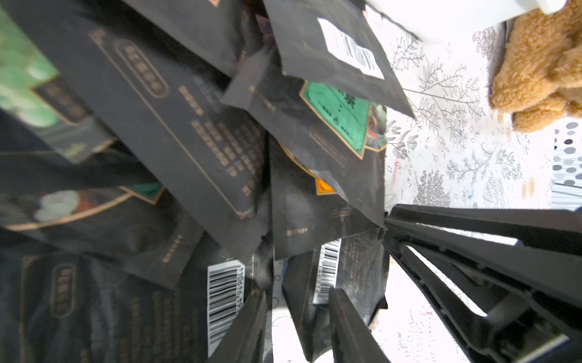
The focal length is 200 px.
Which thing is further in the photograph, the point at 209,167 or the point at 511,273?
the point at 511,273

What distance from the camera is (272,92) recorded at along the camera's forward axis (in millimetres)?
65

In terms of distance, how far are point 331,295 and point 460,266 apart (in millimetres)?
74

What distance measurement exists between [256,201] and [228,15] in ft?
0.196

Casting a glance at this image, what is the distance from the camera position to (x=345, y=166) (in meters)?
0.083

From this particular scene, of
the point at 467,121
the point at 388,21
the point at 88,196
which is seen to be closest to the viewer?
the point at 88,196

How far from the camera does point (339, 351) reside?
7.0 centimetres

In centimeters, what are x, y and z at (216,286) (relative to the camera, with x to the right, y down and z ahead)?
(-3.3, 4.1, 8.6)

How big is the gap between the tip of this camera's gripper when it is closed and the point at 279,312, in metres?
0.018

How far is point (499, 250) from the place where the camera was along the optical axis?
9.2cm

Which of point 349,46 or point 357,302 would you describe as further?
point 357,302

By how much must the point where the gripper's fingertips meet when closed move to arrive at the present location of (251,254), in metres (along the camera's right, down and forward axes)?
(-0.015, -0.027, -0.025)

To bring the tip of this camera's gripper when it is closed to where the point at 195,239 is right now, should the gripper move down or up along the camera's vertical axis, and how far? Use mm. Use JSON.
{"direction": "up", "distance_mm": 30}

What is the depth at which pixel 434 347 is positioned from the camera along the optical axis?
0.616 feet

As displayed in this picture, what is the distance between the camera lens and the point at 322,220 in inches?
3.44

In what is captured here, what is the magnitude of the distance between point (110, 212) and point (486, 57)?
1.140 feet

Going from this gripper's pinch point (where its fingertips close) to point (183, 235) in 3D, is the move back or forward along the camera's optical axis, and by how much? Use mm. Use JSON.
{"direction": "back", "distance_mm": 19}

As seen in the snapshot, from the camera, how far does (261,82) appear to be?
2.48 inches

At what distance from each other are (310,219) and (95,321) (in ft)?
0.259

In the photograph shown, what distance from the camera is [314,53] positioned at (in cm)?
6.9

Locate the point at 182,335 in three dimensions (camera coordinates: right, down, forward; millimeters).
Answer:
(-44, 55, 79)

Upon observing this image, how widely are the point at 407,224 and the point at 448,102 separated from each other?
0.139 metres

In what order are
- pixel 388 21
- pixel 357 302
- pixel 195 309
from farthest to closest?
pixel 388 21 > pixel 357 302 > pixel 195 309

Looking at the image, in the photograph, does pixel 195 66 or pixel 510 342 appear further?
pixel 510 342

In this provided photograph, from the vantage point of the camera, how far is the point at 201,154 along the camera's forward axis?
61 mm

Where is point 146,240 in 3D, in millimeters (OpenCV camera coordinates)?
(-51, 18, 70)

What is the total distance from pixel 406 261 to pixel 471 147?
0.557 ft
